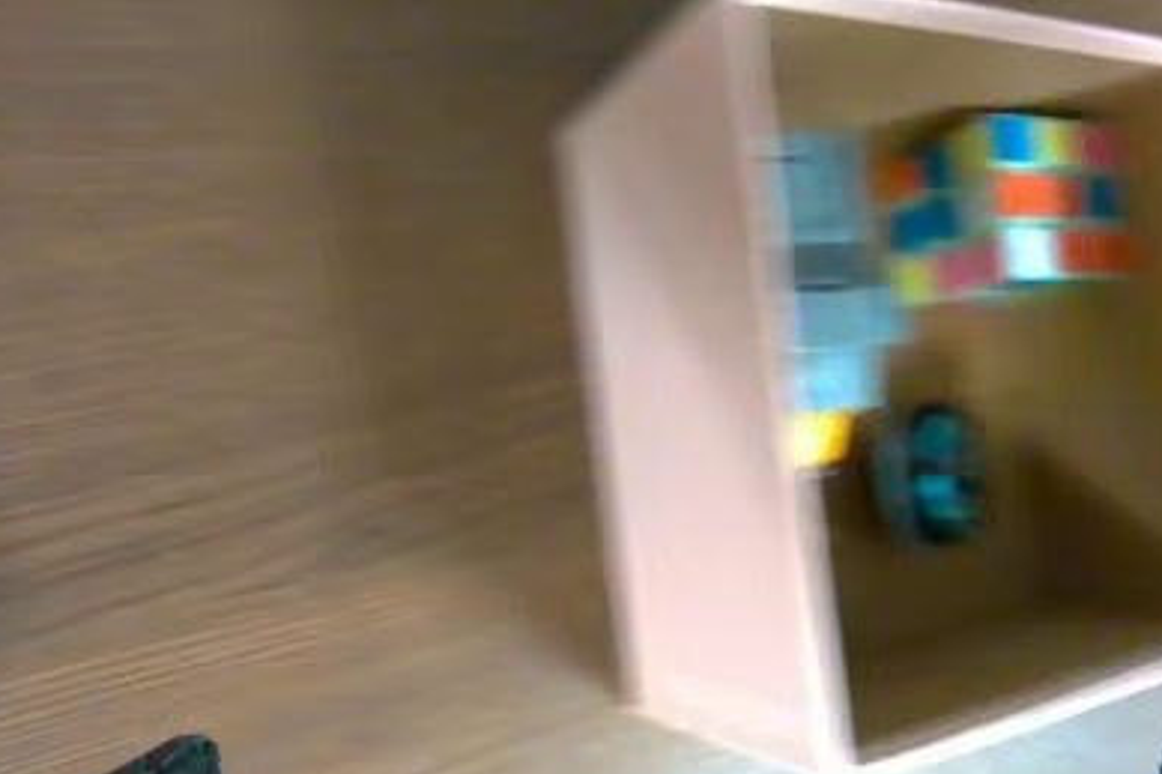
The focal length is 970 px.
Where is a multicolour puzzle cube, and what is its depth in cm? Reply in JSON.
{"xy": [1002, 195], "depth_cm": 32.0}
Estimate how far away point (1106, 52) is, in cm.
28.8
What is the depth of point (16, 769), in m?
0.227
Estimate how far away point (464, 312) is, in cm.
29.0
